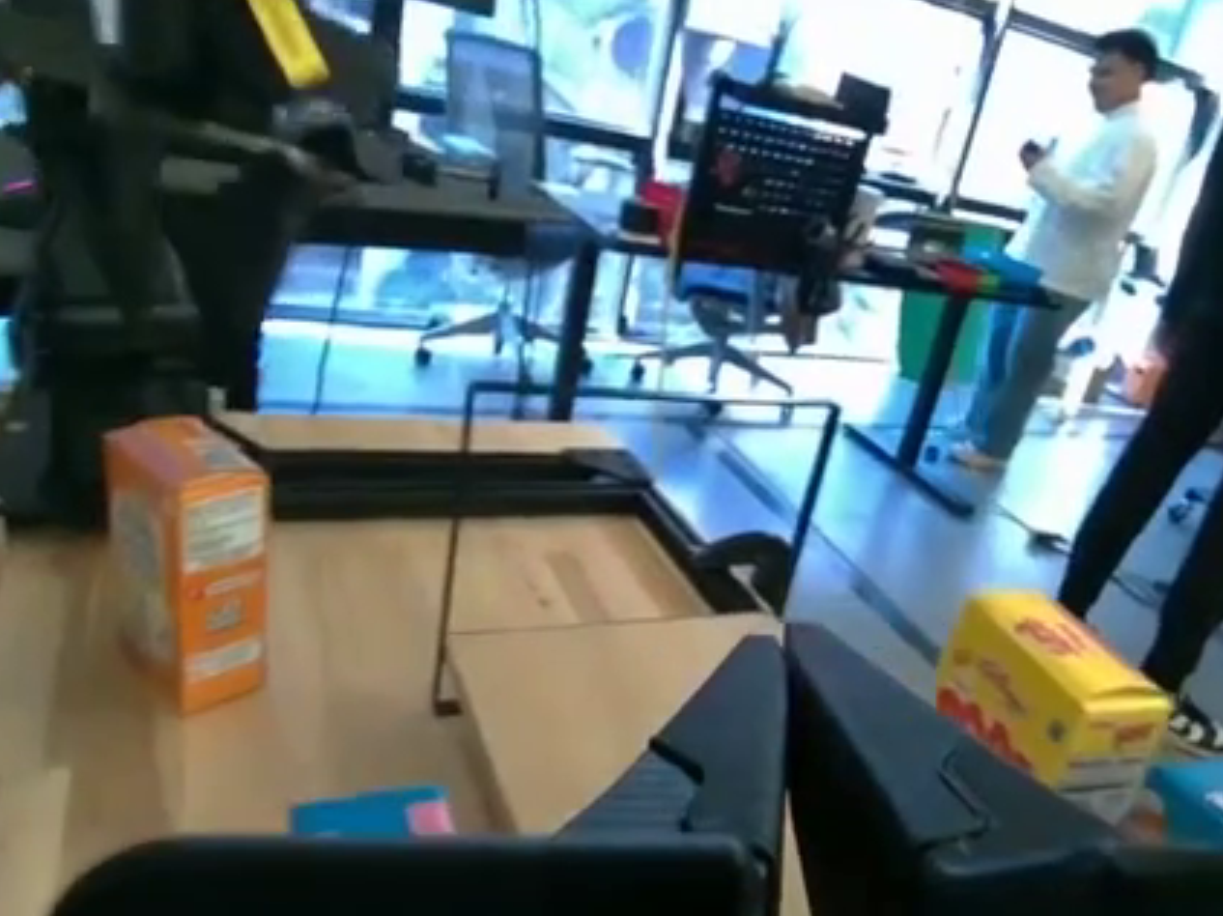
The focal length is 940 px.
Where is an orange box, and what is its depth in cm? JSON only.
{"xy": [189, 491], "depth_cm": 40.6}
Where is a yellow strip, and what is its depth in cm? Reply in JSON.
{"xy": [291, 18], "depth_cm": 35.4}
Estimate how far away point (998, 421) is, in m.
3.555
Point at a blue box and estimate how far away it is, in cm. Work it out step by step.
Position in the image: (395, 813)
Edges: (290, 822), (446, 809)
Apparent size = sqrt((446 - 290)^2 + (822 - 809)^2) = 157 px
Physical size: about 4.1 cm
Depth = focal length * physical size / apparent size = 940 * 4.1 / 157 = 24.5 cm
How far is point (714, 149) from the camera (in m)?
2.283
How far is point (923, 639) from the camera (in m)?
2.383
